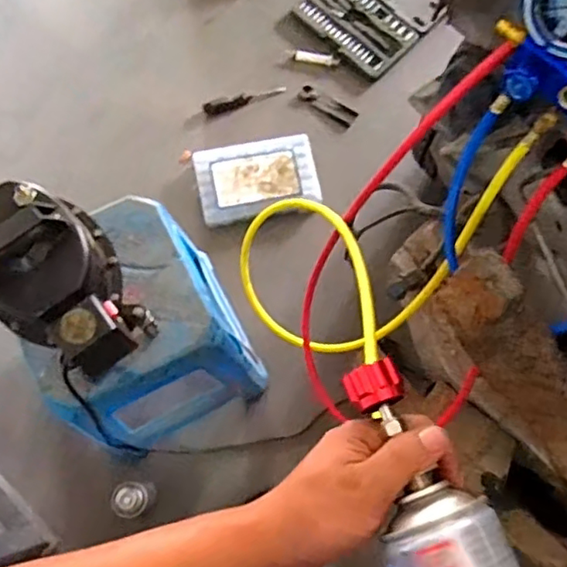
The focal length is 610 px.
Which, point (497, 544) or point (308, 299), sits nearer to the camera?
point (497, 544)

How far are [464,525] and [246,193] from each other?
119.3 centimetres

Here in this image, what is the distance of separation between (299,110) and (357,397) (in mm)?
1334

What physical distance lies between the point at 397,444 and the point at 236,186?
117.8cm

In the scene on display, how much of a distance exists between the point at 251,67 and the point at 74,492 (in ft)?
3.678

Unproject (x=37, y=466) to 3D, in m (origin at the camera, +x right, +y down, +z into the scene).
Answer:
(-0.536, 0.399, 1.333)

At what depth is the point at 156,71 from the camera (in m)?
1.574

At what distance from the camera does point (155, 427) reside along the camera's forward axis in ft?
3.732

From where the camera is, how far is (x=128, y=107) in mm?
1539

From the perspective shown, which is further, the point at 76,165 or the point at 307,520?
the point at 76,165

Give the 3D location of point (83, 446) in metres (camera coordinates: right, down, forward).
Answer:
(-0.449, 0.368, 1.371)

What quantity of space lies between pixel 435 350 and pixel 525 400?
11.29 inches

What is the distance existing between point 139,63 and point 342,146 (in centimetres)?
55.6

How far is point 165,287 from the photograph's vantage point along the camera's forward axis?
2.943 ft

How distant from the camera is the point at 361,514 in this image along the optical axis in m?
0.311

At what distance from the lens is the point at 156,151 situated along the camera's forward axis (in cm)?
150.9

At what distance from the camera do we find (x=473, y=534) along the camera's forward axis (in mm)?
294

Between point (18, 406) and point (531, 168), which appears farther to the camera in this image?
point (18, 406)

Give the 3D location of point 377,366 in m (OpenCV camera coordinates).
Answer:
(0.054, 0.047, 0.342)

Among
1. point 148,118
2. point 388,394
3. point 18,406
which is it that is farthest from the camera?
point 148,118

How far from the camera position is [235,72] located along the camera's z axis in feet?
5.211

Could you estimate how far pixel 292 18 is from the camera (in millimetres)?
1640

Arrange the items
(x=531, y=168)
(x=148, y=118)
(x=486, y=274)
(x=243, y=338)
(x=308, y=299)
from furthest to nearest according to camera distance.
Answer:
(x=148, y=118)
(x=243, y=338)
(x=308, y=299)
(x=531, y=168)
(x=486, y=274)
